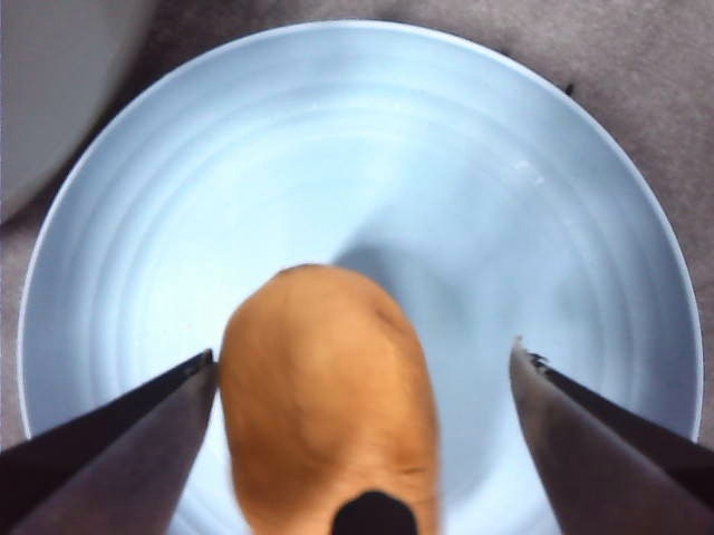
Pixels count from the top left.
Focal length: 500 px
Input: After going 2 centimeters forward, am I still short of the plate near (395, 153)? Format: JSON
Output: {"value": true}
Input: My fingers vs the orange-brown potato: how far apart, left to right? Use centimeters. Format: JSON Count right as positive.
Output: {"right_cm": -0.8}
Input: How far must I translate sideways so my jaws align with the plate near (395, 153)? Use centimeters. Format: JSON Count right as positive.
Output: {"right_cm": 1.0}
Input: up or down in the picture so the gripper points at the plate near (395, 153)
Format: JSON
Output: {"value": "up"}
